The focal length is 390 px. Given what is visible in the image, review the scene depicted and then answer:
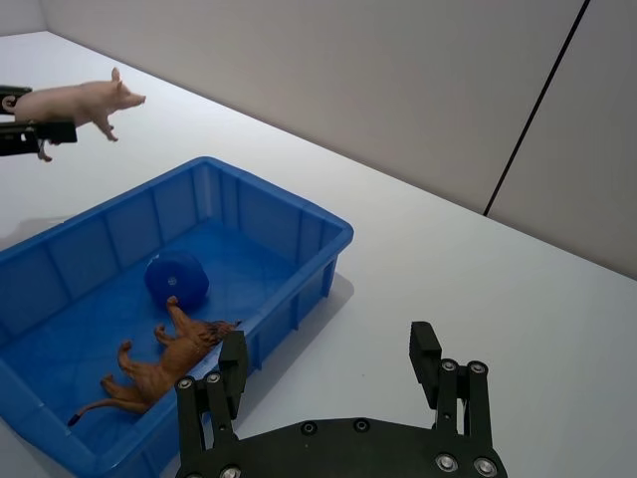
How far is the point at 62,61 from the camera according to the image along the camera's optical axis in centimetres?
70.9

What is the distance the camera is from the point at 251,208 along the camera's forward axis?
1.246 ft

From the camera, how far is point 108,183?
462 mm

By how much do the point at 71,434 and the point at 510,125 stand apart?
0.465 meters

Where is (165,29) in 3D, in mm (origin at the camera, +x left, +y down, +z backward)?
(251, -351, -648)

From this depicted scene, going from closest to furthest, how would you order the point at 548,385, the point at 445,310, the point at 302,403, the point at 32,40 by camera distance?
the point at 302,403 < the point at 548,385 < the point at 445,310 < the point at 32,40

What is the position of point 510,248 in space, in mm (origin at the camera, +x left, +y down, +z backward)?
(-221, 10, -444)

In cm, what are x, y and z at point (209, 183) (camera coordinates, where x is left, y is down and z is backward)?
(10.7, -5.6, -39.4)

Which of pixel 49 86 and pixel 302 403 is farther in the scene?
pixel 49 86

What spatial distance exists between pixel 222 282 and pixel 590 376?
0.325 metres

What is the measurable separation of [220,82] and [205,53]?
4.9 cm

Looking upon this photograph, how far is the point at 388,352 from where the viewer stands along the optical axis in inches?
12.74

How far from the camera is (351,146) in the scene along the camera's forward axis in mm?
562

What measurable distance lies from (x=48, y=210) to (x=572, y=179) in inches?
22.18

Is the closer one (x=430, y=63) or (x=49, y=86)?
(x=430, y=63)

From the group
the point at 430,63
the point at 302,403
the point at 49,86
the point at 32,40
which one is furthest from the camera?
the point at 32,40

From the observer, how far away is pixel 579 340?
35.4cm

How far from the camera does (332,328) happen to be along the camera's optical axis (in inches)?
13.21

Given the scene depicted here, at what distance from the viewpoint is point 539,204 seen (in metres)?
0.452

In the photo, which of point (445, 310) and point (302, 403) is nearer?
point (302, 403)

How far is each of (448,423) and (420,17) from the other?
1.422 ft

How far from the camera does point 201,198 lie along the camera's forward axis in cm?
40.0

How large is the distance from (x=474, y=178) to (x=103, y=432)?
45.2cm
